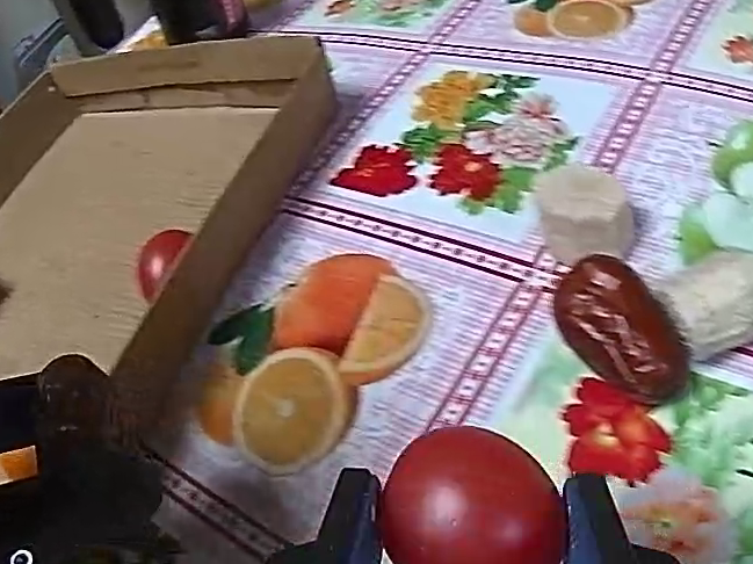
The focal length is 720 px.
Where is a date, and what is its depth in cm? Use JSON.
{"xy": [606, 311], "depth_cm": 19.7}
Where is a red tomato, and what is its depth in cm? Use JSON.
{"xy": [470, 515], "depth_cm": 10.8}
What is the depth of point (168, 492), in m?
0.22
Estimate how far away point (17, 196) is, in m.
0.35
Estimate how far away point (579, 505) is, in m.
0.11
